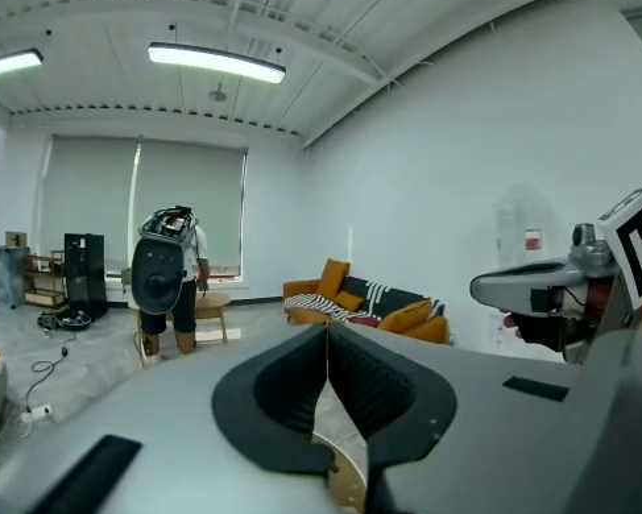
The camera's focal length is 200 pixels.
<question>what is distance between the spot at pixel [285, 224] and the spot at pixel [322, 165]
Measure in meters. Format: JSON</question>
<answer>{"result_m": 1.19}</answer>
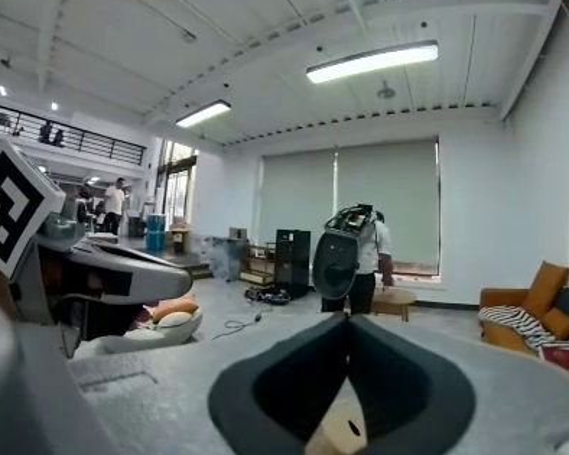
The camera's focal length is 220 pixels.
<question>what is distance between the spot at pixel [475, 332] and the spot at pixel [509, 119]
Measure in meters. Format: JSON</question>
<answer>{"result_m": 3.01}</answer>
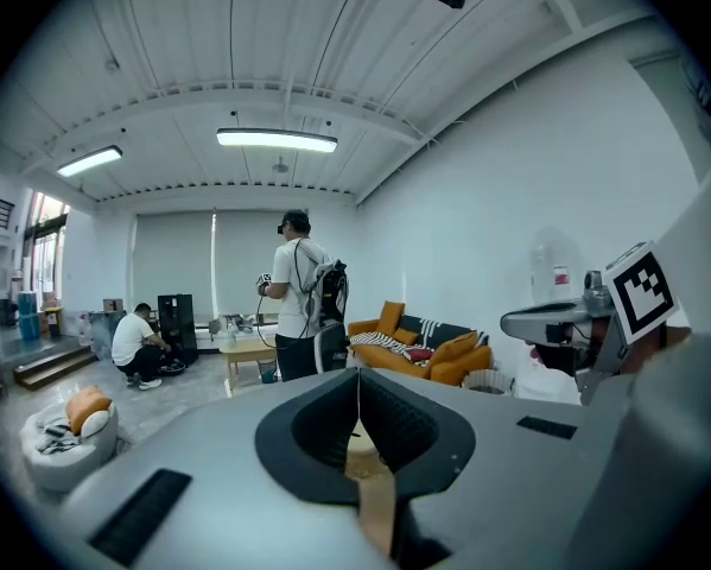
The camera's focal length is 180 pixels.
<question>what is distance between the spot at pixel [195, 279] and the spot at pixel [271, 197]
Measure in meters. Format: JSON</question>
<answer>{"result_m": 2.06}</answer>
